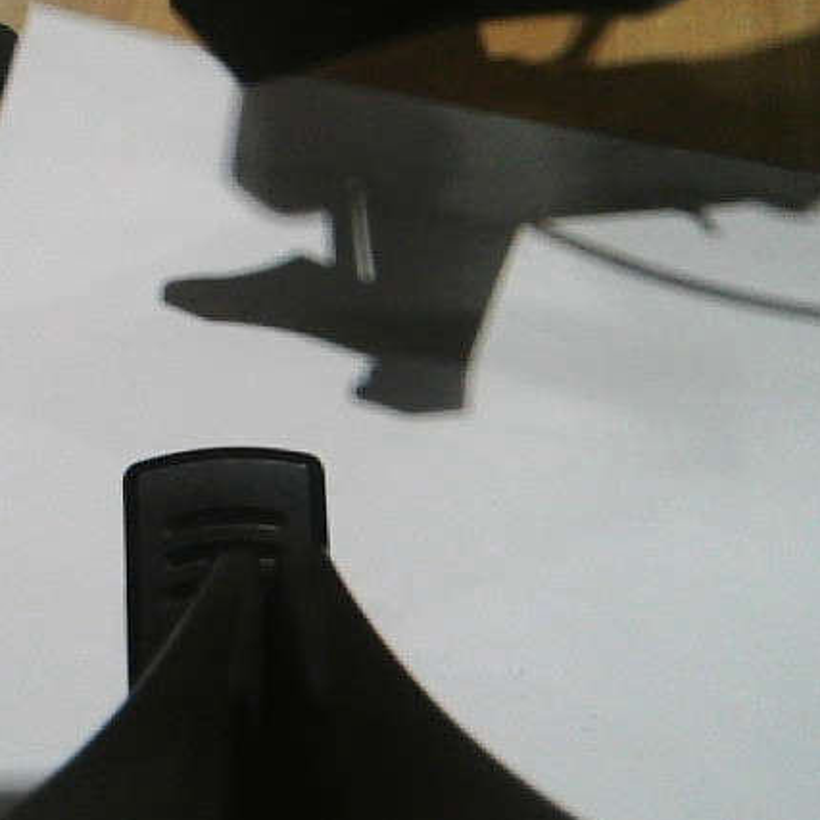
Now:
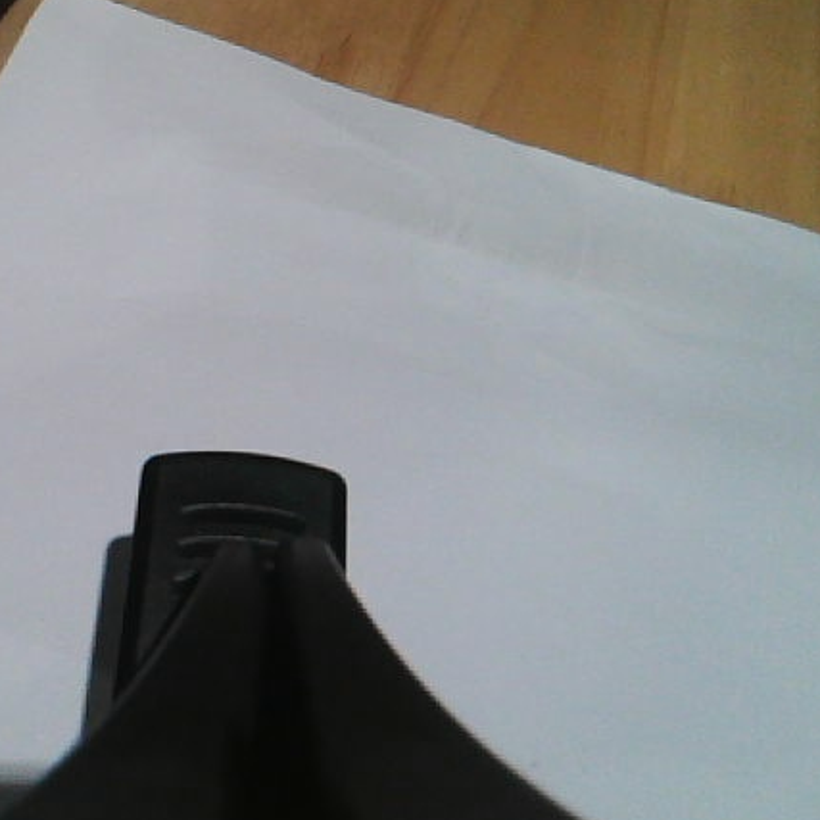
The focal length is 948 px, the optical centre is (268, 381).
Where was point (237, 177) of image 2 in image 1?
[225, 179]
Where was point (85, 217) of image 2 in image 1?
[95, 242]
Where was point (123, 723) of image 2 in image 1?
on the gripper
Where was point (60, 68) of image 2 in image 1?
[53, 109]
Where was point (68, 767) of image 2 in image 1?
on the gripper
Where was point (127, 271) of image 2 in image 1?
[139, 283]
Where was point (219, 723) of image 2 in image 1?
on the gripper
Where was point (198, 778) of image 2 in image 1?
on the gripper
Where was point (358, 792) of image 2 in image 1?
on the gripper
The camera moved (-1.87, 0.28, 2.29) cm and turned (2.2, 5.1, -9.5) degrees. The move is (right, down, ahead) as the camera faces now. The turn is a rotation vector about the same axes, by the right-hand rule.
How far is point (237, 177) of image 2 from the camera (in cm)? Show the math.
Match in image 1: (225, 179)
Lens distortion: small
Corrected for the turn = (225, 179) rotated by (-2.2, -5.1, 9.5) degrees = (172, 204)
Disparity in x = 172 − 237 = -65 px
Pixels from centre = 172 − 268 = -96 px
Depth = (focal length × move right − pixels from centre × move ahead) ÷ disparity = (948 × (-1.87) − (-96) × 2.29) ÷ (-65) = (-1772.76 − (-219.84)) ÷ (-65) = -1552.92 ÷ (-65) = 23.9 cm
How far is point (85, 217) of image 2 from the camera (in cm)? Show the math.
Match in image 1: (95, 242)
Lens distortion: small
Corrected for the turn = (95, 242) rotated by (-2.2, -5.1, 9.5) degrees = (31, 243)
Disparity in x = 31 − 85 = -54 px
Pixels from centre = 31 − 268 = -237 px
Depth = (focal length × move right − pixels from centre × move ahead) ÷ disparity = (948 × (-1.87) − (-237) × 2.29) ÷ (-54) = (-1772.76 − (-542.73)) ÷ (-54) = -1230.03 ÷ (-54) = 22.8 cm
